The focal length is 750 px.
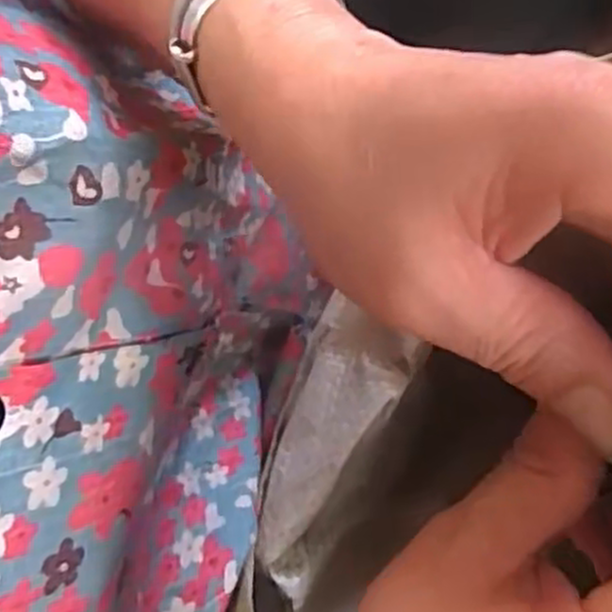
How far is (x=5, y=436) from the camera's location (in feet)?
0.66

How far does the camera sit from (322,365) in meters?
0.34

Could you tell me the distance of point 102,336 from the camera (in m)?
0.23

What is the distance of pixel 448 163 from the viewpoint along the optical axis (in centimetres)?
14.5

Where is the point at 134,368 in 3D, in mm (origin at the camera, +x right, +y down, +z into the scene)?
(-49, 16, 234)

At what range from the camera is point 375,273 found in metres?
0.16

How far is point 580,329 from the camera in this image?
159 millimetres

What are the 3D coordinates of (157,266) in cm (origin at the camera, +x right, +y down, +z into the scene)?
(-4.6, -1.4, 24.6)

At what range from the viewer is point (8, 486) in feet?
0.66

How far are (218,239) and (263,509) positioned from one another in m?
0.12

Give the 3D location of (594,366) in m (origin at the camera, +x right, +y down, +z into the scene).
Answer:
(0.061, 0.012, 0.158)

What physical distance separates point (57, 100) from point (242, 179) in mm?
109

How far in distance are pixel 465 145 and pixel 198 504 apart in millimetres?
209

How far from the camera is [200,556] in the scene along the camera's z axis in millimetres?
304

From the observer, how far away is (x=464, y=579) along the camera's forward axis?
17.1 cm
